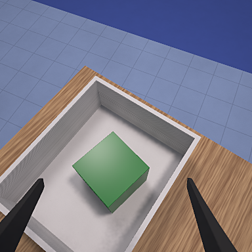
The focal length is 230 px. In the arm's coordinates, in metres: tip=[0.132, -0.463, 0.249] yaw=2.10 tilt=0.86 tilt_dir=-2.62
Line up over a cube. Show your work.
Cube: pixel (112, 171)
Going straight down, the gripper lands at: (123, 212)
Error right in the image ≈ -0.011 m
Error up in the image ≈ 0.033 m
Image right, in the arm's axes = (cos(yaw), sin(yaw)) = (cos(2.10), sin(2.10)) = (-0.505, 0.863)
Image up, in the arm's axes = (-sin(yaw), cos(yaw)) = (-0.863, -0.505)
Move = error right × image right + error up × image up = -0.011 × (-0.505, 0.863) + 0.033 × (-0.863, -0.505) = (-0.023, -0.026) m
Target = tip + move = (0.132, -0.463) + (-0.023, -0.026) = (0.109, -0.489) m
Length of the move = √((-0.023)² + (-0.026)²) = 0.035 m
Lined up to begin with (within 0.02 m)? 0.035 ≥ 0.02, so no
